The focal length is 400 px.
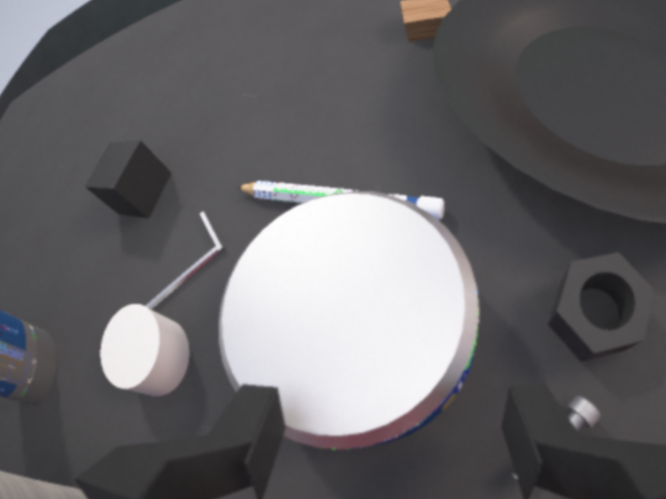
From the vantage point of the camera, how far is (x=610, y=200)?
11.4 centimetres

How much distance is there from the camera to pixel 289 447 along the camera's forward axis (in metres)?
0.136

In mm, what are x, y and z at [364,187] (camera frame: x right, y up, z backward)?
(14, 28, -176)

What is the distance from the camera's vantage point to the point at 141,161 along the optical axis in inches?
7.94

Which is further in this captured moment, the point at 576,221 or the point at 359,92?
the point at 359,92

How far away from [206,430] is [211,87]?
8.53 inches

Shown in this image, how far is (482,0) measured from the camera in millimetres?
184

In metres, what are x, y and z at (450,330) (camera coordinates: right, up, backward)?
(0.032, -0.022, -0.103)

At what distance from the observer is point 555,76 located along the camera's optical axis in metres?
0.167

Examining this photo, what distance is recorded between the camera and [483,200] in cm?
15.5

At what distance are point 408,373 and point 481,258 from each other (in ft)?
0.209

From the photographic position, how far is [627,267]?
108 mm

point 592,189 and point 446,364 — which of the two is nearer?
point 446,364

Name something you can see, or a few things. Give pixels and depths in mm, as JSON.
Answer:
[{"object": "pencil", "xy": [308, 193], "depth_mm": 174}, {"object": "block", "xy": [424, 16], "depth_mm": 201}, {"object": "hex key", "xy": [195, 267], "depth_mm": 183}, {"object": "plate", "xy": [613, 95], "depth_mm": 152}, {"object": "nut", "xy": [621, 292], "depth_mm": 112}, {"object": "cap", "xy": [144, 351], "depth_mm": 149}]

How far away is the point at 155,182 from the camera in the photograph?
0.214m

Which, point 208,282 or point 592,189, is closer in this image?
point 592,189

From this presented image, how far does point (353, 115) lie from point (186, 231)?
0.106 m

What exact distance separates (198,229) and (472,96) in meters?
0.147
